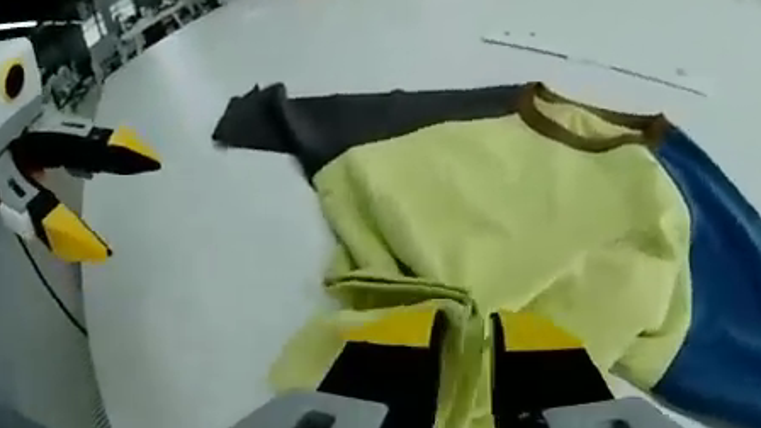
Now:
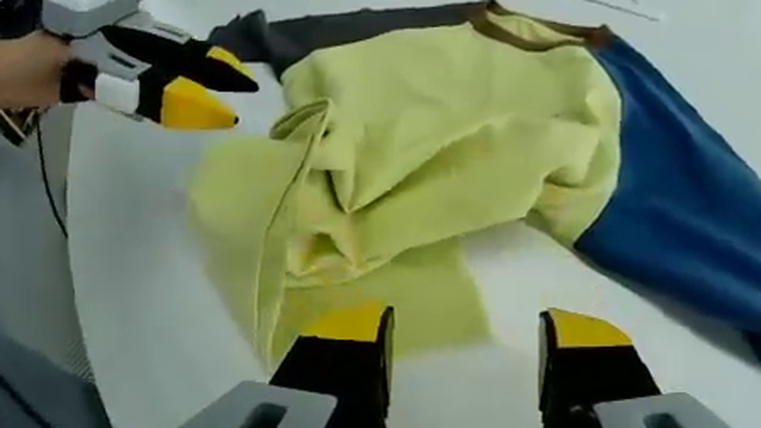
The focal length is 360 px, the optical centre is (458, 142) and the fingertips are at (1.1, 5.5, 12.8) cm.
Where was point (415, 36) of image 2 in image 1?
[460, 131]
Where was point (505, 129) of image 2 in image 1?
[584, 275]
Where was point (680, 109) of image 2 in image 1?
[743, 213]
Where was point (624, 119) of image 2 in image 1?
[693, 237]
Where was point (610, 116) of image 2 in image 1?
[681, 237]
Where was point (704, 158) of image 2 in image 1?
out of view
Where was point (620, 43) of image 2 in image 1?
[679, 135]
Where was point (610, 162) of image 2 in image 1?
[685, 294]
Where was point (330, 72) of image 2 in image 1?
[372, 180]
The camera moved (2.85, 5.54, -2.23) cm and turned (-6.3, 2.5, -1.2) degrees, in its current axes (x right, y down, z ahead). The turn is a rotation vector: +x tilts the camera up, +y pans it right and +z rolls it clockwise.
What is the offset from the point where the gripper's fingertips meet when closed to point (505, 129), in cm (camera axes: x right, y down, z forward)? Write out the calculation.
In image 1: (584, 275)
Lens distortion: too large to triangulate
Depth ≈ 19.5 cm
Right of the camera = (x − centre x) × depth / focal length = (505 − 458) × 19.5 / 360 = 2.5 cm
Down from the camera = (y − centre y) × depth / focal length = (129 − 142) × 19.5 / 360 = -0.7 cm
Offset = (right, down, depth) − fingertips = (2.5, -0.7, 19.5) − (1.1, 5.5, 12.8) = (1.4, -6.2, 6.7) cm
If I closed now, would that point be between the fingertips? no
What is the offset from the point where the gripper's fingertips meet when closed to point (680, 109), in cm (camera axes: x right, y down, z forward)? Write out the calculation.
In image 1: (743, 213)
Lens distortion: too large to triangulate
Depth ≈ 22.2 cm
Right of the camera ≈ 15.9 cm
Down from the camera ≈ -2.4 cm
Offset = (right, down, depth) − fingertips = (15.9, -2.4, 22.2) − (1.1, 5.5, 12.8) = (14.8, -7.9, 9.4) cm
If I closed now, would that point be between the fingertips? no
